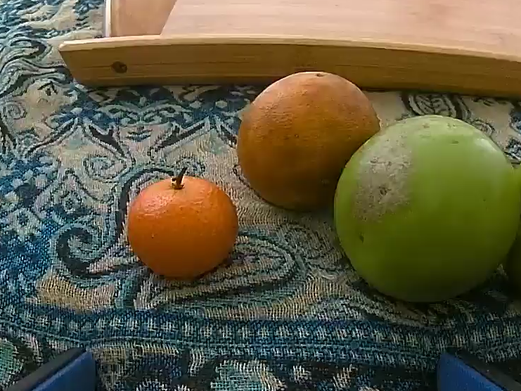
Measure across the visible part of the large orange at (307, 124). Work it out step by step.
Actual size ~ 4.9 cm
Edge pixels: (261, 196), (339, 77)
Apparent size = sqrt((339 - 261)**2 + (196 - 77)**2) = 142 px
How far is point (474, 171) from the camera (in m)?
0.137
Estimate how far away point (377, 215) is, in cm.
13.9
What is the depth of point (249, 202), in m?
0.189
